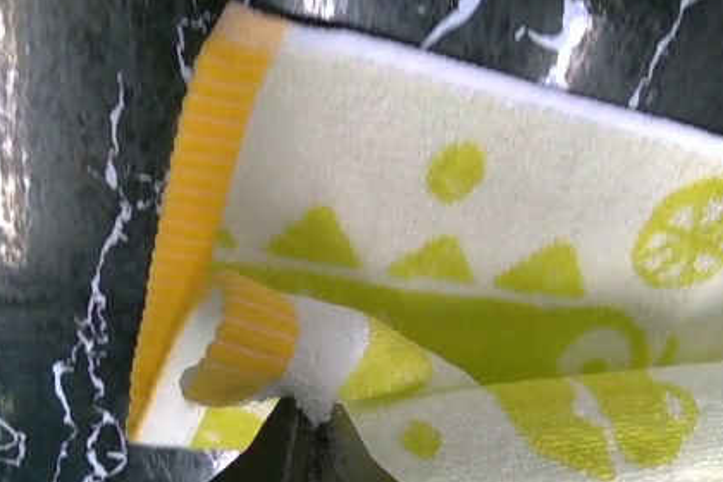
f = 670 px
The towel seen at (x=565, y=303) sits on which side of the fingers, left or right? Right.
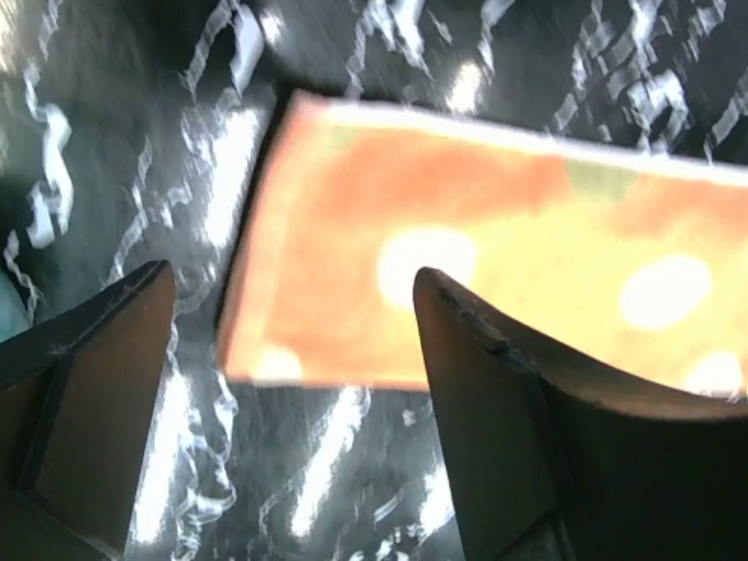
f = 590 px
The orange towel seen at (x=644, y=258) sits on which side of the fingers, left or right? Right.
